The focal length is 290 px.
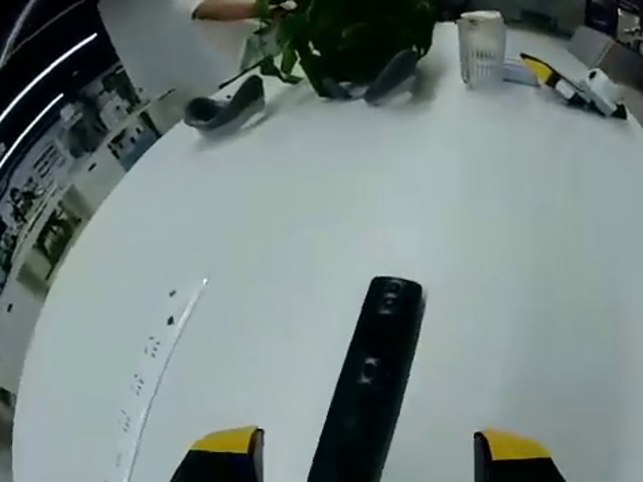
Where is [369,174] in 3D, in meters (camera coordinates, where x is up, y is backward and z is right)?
(0.072, -0.298, 0.048)

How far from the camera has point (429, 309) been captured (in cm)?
18.5

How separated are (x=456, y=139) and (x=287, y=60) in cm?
31.8

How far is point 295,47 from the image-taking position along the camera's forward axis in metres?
0.401

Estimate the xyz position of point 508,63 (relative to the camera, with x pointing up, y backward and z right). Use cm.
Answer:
(34.7, -37.2, 31.2)

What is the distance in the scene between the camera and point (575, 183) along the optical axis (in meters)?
0.213

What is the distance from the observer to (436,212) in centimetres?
23.8

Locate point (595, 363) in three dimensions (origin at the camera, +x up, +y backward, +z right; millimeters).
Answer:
(-76, -114, 183)

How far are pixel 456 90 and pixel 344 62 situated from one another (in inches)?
7.33

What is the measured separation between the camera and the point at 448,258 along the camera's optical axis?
0.673ft

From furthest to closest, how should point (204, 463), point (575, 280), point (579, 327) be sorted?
point (575, 280), point (579, 327), point (204, 463)

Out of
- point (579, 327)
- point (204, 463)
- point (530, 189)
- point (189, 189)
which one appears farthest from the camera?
point (189, 189)

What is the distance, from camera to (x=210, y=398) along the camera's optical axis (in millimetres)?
192

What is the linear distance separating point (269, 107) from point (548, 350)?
23.23 inches

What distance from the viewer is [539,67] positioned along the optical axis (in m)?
0.307

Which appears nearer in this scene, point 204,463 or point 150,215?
point 204,463

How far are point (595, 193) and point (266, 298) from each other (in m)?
0.347

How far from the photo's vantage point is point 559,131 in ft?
0.900

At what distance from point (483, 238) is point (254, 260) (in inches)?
8.01

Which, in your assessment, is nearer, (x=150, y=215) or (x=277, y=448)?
(x=277, y=448)

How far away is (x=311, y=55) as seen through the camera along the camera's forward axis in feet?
1.331

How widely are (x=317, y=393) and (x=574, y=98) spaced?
551mm

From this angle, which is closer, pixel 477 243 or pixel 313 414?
pixel 313 414
